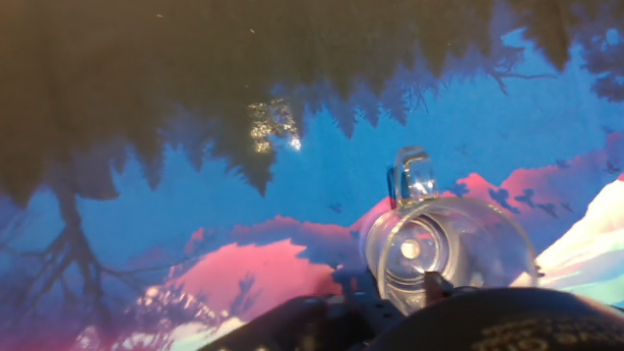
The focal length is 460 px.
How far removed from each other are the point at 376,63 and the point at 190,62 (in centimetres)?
16.0

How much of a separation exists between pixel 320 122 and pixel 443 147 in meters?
0.109

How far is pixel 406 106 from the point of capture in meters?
0.398

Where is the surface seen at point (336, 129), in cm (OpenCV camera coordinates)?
(2.2, -3.9, 39.6)

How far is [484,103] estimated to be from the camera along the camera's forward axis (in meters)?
0.400

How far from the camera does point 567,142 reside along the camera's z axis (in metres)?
0.400

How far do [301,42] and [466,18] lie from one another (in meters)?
0.147

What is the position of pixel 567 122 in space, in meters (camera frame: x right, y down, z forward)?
(0.224, -0.046, 0.400)

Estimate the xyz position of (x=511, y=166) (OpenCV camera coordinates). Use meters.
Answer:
(0.173, -0.008, 0.397)

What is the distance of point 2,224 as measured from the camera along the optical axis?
1.263 ft

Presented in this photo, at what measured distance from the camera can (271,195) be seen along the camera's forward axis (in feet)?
1.285

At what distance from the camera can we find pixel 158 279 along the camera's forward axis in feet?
1.265

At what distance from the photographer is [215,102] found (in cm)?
39.5

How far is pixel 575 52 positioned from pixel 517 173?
12.0 cm

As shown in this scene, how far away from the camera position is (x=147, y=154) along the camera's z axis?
1.285 ft

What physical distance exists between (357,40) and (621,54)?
9.27 inches

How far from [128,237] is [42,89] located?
0.144 meters

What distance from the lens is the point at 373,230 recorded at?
1.258ft
